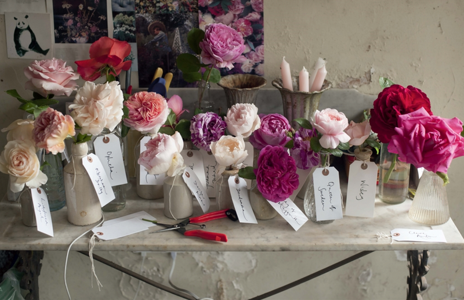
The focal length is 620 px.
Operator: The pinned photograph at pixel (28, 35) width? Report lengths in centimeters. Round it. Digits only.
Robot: 13
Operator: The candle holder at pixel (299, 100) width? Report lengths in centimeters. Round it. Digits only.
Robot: 12
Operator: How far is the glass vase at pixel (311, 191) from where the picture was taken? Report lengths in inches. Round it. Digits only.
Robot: 51
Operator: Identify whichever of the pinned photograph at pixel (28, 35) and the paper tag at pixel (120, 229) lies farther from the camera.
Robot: pinned photograph
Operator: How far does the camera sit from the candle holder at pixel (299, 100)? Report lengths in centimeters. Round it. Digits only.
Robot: 140
